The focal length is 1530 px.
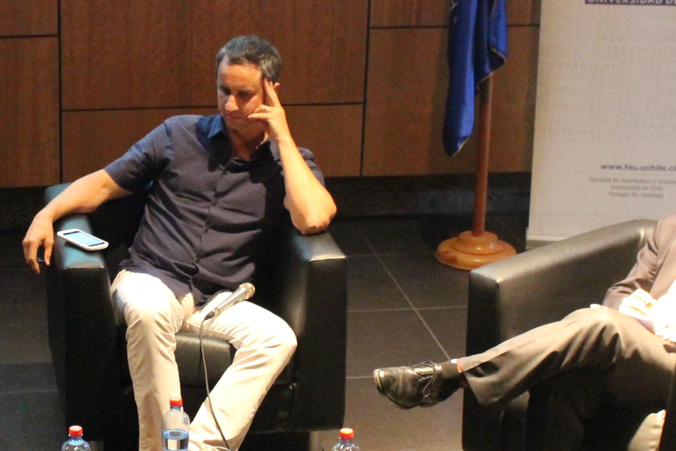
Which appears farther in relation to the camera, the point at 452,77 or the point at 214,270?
the point at 452,77

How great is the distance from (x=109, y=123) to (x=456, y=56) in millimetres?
1380

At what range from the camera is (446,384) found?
3.73m

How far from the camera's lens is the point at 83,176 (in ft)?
18.2

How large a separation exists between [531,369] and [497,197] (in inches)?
122

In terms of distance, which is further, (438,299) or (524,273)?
(438,299)

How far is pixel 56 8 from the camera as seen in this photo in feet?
19.3

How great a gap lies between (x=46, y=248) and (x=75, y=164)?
6.65 feet

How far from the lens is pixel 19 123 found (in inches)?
236

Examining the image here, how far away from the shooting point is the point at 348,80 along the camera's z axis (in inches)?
245

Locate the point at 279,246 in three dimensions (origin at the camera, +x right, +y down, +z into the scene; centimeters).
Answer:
(-16, 6, 428)

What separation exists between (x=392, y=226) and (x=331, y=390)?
2.47 metres

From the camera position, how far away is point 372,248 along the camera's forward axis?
620cm

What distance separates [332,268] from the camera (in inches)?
157

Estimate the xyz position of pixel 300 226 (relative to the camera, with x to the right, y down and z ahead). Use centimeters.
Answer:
(-10, 0, 417)

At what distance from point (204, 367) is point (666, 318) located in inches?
45.4

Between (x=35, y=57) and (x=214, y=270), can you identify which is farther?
(x=35, y=57)

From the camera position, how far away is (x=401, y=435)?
4.53 metres

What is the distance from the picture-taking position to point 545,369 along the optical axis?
3.65 m

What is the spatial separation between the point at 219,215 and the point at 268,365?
0.53m

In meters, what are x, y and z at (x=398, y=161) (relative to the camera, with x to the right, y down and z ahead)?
(0.25, -0.26, 6.39)
